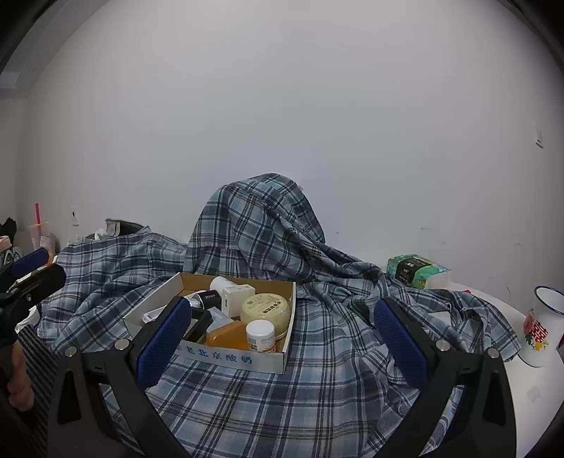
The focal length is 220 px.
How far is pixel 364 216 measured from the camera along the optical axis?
1.719 feet

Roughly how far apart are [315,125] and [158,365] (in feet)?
1.802

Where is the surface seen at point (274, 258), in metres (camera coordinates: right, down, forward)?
(-0.012, 0.043, 0.410)

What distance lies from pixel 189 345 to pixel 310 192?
1.415ft

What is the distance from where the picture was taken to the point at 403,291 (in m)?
0.327

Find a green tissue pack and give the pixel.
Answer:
(412, 270)

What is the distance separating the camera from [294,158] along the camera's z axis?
0.514m

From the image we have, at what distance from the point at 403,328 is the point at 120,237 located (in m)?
0.589

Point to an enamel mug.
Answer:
(541, 328)

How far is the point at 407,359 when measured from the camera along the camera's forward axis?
0.066 metres

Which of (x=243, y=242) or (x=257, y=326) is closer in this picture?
(x=257, y=326)

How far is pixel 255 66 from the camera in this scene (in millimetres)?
460

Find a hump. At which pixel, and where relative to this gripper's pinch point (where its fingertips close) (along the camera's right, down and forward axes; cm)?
(254, 226), offset (-5.1, -5.4, 27.3)

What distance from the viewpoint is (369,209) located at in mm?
518

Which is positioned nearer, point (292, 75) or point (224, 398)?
point (224, 398)

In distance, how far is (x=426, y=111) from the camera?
423 mm

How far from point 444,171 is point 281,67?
0.526 metres

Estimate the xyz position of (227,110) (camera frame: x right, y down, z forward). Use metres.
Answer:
(-0.145, -0.338, 0.503)

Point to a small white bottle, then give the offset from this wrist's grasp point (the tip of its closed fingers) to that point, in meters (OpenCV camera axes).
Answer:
(261, 335), offset (-0.023, 0.073, 0.091)

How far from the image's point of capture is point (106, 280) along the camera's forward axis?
363 mm

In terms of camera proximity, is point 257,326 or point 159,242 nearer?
point 257,326
